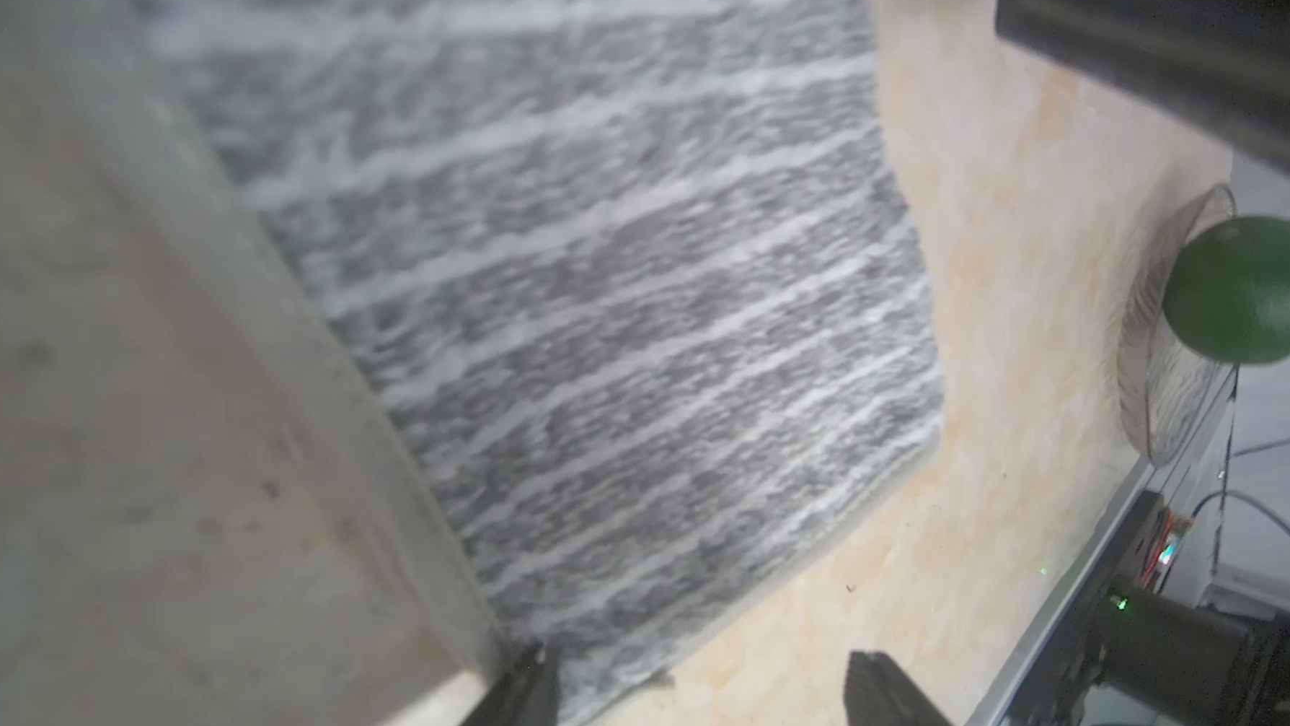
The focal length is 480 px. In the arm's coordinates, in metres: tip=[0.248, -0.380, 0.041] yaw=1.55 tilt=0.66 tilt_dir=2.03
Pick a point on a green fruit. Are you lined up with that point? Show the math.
Green fruit: pixel (1251, 294)
Going straight down, the gripper lands at: (635, 601)
Error right in the image ≈ 0.326 m
Error up in the image ≈ 0.060 m
Image right, in the arm's axes = (cos(yaw), sin(yaw)) = (cos(1.55), sin(1.55)) = (0.021, 1.000)
Image up, in the arm's axes = (-sin(yaw), cos(yaw)) = (-1.000, 0.021)
Move = error right × image right + error up × image up = 0.326 × (0.021, 1.000) + 0.060 × (-1.000, 0.021) = (-0.053, 0.327) m
New position = tip + move = (0.248, -0.380) + (-0.053, 0.327) = (0.195, -0.053) m
Length of the move = √((-0.053)² + 0.327²) = 0.331 m
Lined up (within 0.02 m)? 0.331 ≥ 0.02, so no
